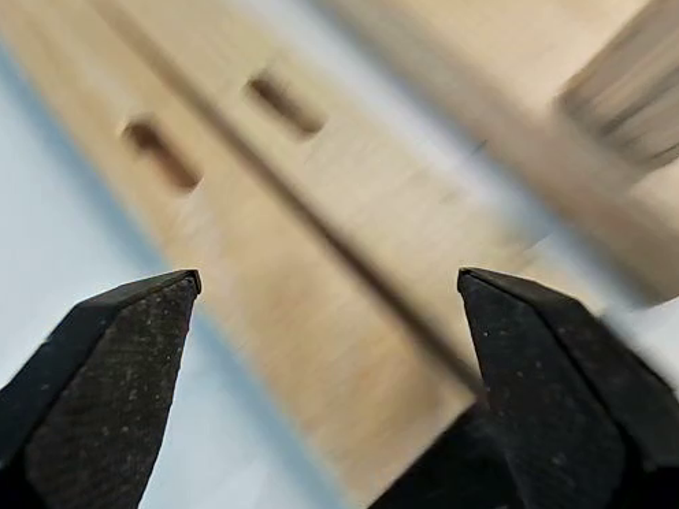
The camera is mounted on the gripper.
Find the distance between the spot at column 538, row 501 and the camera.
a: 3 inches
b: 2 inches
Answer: a
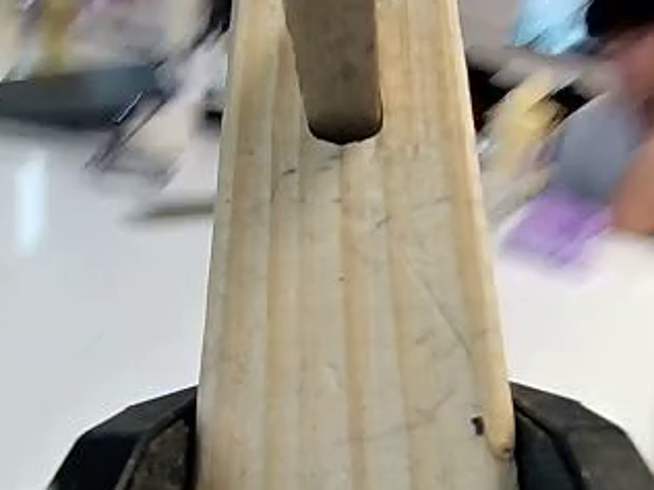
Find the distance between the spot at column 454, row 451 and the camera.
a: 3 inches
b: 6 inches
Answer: a
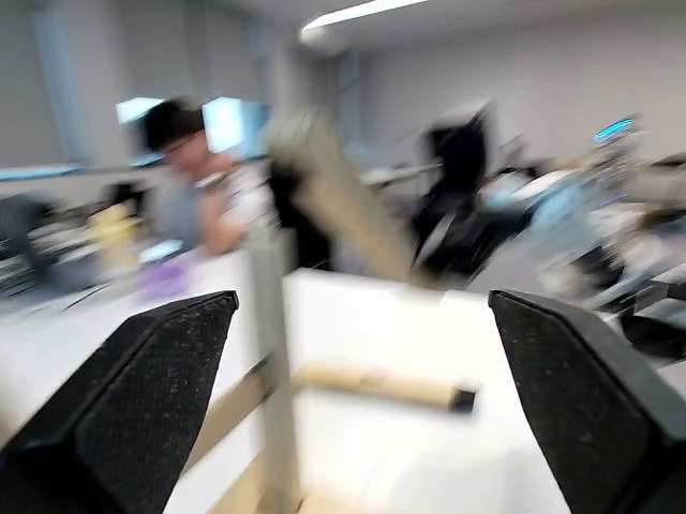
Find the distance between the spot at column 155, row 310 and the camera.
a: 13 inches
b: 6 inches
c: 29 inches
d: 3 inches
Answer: d
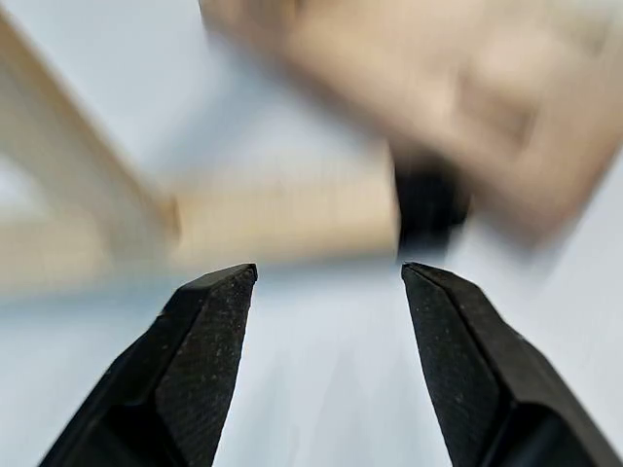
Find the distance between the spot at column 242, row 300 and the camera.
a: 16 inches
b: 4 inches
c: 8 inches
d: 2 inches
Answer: b
